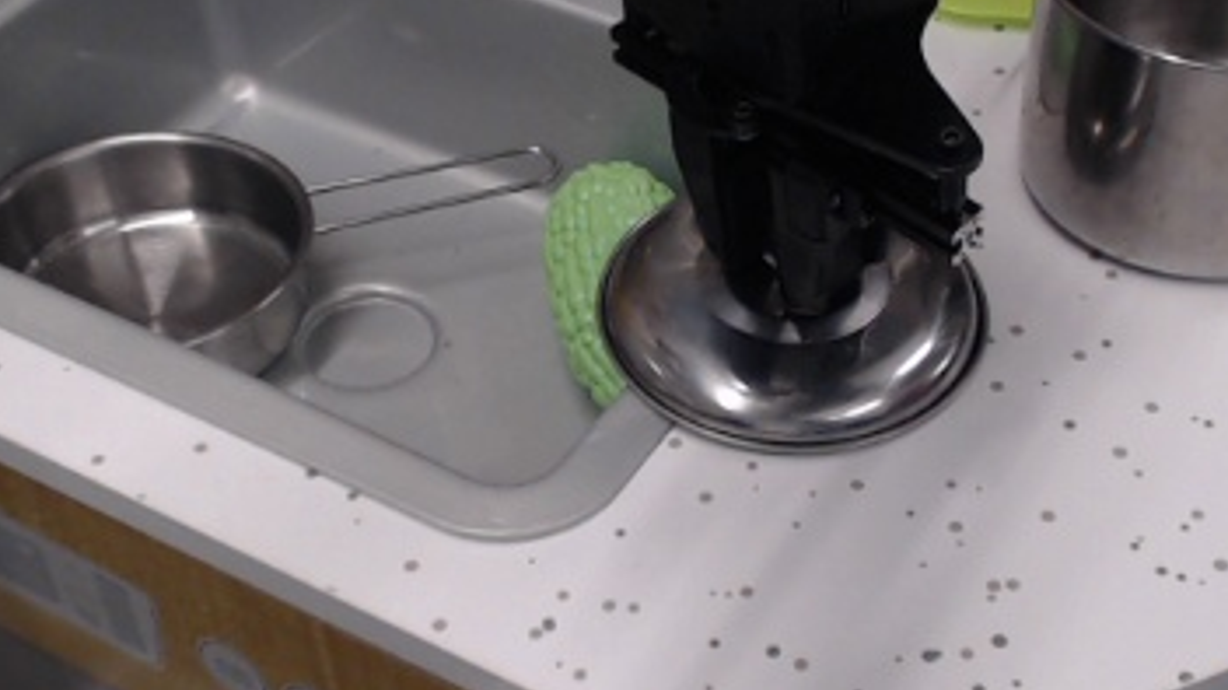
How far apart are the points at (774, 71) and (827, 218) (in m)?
0.034
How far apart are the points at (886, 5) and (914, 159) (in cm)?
3.7
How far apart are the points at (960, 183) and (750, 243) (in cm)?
8.0
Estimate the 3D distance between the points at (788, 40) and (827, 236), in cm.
4.8
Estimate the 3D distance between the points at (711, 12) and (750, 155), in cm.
5.3
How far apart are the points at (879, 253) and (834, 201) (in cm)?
4.5
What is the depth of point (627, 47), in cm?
48.3
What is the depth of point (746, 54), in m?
0.437
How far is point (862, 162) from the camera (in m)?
0.444
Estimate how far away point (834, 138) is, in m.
0.444
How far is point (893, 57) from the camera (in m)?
0.442
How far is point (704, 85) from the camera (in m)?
0.463
